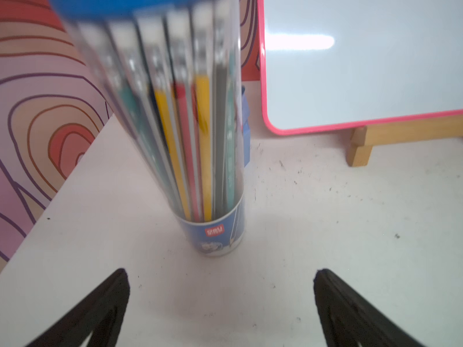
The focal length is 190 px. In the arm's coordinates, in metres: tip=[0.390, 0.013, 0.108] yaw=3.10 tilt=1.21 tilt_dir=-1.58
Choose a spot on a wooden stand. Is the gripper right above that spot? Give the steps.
Wooden stand: pixel (444, 129)
Where the gripper would land: (231, 313)
Gap right in the picture ≈ 0.223 m
Gap up in the picture ≈ 0.131 m
Picture right, in the arm's axes = (cos(yaw), sin(yaw)) = (cos(3.10), sin(3.10)) = (-0.999, 0.042)
Picture up, in the arm's axes = (-sin(yaw), cos(yaw)) = (-0.042, -0.999)
Move = gap right · picture right + gap up · picture up = 0.223 · (-0.999, 0.042) + 0.131 · (-0.042, -0.999) = (-0.228, -0.122) m
New position = tip + move = (0.390, 0.013) + (-0.228, -0.122) = (0.162, -0.109) m
Distance to move = √((-0.228)² + (-0.122)²) = 0.259 m
Lined up (within 0.02 m)? 0.259 ≥ 0.02, so no
